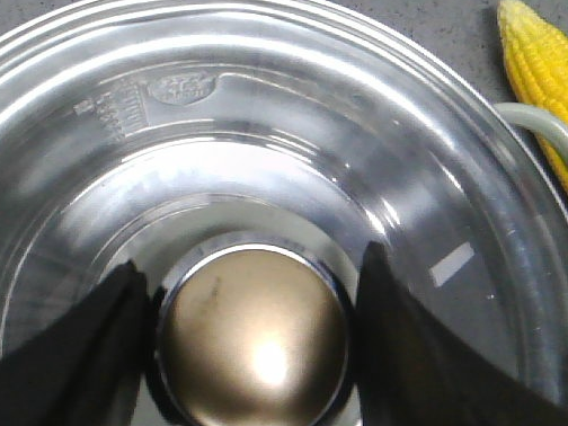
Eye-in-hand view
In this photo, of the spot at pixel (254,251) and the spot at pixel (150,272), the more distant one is the spot at pixel (150,272).
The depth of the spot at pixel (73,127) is 205 millimeters.
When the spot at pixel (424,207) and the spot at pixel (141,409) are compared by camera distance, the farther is the spot at pixel (424,207).
